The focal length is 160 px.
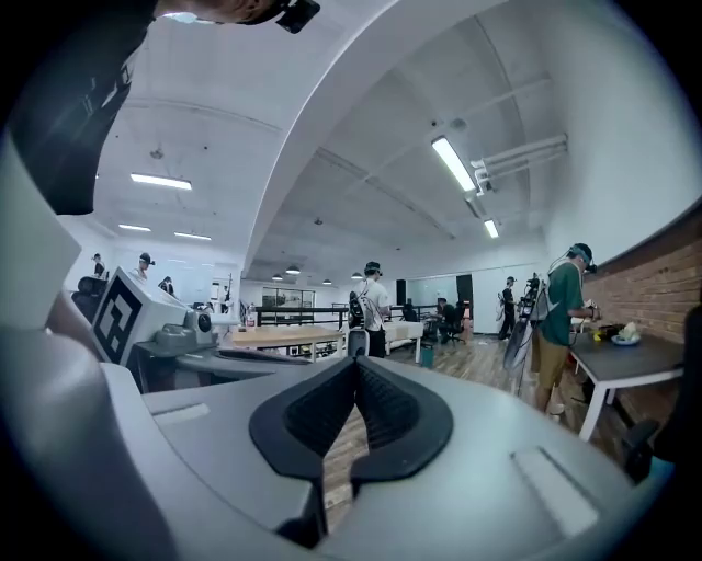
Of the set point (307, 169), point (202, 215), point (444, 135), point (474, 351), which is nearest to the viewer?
point (444, 135)

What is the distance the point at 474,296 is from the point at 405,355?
10.713ft

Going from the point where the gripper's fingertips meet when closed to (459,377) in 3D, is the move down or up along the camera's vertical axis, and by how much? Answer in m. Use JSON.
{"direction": "down", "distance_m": 1.452}

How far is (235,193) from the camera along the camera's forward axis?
2.868 meters

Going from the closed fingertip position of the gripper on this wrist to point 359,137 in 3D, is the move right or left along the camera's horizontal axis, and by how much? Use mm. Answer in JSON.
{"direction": "right", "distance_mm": 107}

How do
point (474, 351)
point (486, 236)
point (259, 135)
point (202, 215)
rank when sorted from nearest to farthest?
point (259, 135)
point (474, 351)
point (202, 215)
point (486, 236)

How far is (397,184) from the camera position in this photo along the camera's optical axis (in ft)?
9.543

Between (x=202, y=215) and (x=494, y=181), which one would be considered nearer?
(x=494, y=181)

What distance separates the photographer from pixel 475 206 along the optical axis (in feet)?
8.159

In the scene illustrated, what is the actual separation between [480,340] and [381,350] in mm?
4017

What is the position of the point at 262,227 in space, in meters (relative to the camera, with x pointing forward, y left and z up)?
(2.270, 1.348, 0.743)

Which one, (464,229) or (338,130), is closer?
(338,130)

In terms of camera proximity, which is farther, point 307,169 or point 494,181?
point 307,169

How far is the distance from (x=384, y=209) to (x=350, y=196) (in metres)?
0.941

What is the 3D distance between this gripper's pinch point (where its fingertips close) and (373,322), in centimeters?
180.1

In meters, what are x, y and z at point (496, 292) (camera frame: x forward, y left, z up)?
(4.055, -4.339, -0.467)

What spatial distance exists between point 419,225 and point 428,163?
2308 millimetres

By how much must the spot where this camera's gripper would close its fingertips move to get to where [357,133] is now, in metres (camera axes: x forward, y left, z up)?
(1.747, -0.074, 2.023)

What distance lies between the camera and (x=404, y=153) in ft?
7.088

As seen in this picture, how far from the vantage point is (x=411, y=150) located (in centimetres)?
207.3

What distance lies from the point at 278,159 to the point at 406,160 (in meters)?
2.143

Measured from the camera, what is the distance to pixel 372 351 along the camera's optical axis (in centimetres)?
181.5

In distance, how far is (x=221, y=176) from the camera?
2.345 metres

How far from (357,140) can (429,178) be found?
1.501 m

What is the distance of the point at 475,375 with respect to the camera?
76.42 inches

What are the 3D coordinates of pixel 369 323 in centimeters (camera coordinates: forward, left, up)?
(182.6, -19.2, -53.5)

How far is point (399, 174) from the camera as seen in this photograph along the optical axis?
2638 millimetres
